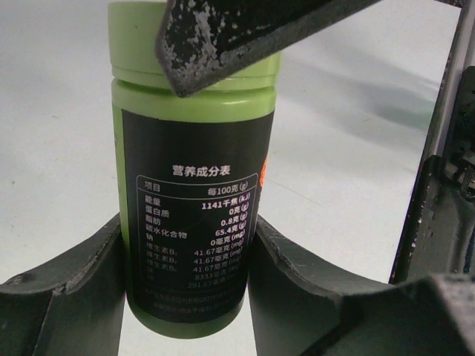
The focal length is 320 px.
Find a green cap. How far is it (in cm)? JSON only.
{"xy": [136, 16], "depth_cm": 7.9}
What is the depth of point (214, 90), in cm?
8.4
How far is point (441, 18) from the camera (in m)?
0.515
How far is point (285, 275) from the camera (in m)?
0.080
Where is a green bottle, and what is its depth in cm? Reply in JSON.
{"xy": [191, 140], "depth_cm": 8.8}
